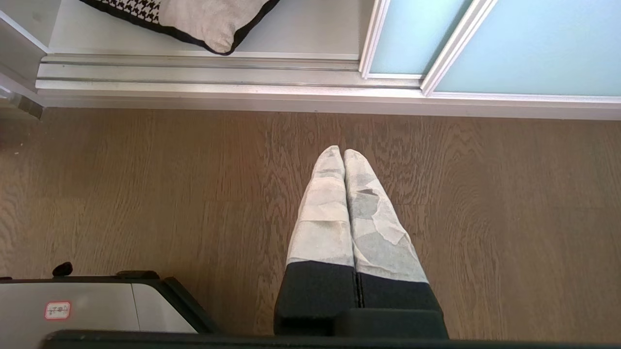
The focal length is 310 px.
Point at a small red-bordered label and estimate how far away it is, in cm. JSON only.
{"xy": [57, 308], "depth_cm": 41.8}
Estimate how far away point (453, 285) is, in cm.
69.2
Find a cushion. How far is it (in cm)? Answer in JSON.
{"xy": [210, 23], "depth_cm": 60.8}
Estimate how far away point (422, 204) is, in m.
0.73
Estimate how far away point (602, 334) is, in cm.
68.3
